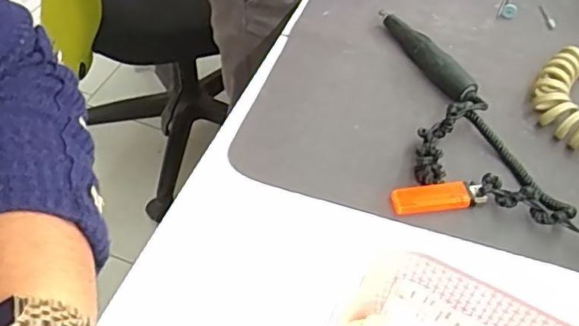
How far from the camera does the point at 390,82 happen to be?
607mm

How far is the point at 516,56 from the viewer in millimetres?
641

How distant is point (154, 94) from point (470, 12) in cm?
102.0

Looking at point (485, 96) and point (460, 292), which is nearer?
point (460, 292)

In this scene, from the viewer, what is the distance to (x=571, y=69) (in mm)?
572

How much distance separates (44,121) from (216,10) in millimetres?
564

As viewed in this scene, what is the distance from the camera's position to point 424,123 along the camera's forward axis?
1.856 ft

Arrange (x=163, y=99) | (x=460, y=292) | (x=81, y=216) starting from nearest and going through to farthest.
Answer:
(x=81, y=216)
(x=460, y=292)
(x=163, y=99)

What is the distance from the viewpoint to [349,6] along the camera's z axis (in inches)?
27.11

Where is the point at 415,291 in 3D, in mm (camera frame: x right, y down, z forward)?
(85, 86, 387)

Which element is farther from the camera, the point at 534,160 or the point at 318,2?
the point at 318,2

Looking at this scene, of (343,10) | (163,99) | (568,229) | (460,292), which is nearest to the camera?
(460,292)

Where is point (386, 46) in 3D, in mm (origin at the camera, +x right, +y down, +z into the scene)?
(108, -130, 645)

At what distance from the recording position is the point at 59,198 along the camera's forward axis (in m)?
0.230

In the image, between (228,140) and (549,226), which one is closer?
(549,226)

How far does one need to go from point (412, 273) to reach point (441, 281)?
0.019 m

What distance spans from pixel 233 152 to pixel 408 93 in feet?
0.643

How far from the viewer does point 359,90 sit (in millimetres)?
587

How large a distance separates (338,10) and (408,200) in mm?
283

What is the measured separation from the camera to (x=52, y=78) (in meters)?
0.291

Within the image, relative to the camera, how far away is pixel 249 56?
769 mm

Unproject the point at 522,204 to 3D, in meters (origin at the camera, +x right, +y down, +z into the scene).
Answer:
(0.201, 0.036, 0.495)
